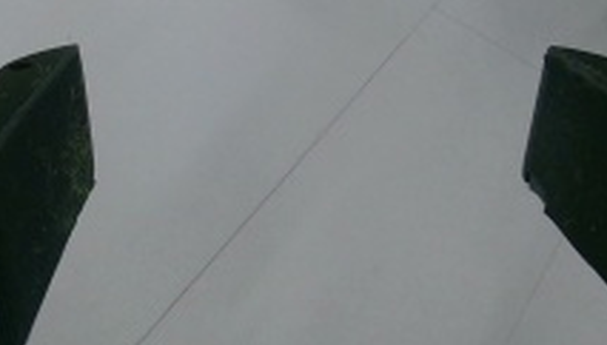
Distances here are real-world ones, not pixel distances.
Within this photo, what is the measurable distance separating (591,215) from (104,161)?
0.543ft

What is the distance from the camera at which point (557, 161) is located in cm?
10.5

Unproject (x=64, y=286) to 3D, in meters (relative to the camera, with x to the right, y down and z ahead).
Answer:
(-0.076, 0.036, 0.193)

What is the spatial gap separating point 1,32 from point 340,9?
0.141 m

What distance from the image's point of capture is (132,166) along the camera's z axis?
0.217 m

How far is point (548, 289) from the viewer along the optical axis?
21.9 cm

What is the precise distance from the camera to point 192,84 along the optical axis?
23.8 centimetres

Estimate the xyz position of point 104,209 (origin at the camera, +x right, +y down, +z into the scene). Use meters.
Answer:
(-0.068, 0.012, 0.208)

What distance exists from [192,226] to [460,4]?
0.162 meters

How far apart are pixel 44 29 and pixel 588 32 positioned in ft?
0.784

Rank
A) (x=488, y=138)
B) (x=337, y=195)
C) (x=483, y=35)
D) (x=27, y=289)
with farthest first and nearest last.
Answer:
(x=483, y=35) > (x=488, y=138) > (x=337, y=195) > (x=27, y=289)

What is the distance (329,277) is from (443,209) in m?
0.051

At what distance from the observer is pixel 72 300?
191 millimetres

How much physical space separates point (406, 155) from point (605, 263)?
14.3 centimetres

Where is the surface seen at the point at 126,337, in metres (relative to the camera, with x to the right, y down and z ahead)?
(-0.054, 0.050, 0.189)

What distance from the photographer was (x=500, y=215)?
0.758 ft

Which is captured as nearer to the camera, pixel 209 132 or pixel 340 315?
pixel 340 315

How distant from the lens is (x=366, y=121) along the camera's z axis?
0.242 meters

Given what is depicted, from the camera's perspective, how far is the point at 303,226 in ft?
0.709

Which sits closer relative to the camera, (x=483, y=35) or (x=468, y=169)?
(x=468, y=169)

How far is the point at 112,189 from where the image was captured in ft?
0.695

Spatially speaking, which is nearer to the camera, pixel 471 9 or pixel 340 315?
pixel 340 315

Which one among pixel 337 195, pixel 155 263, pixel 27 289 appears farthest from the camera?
pixel 337 195
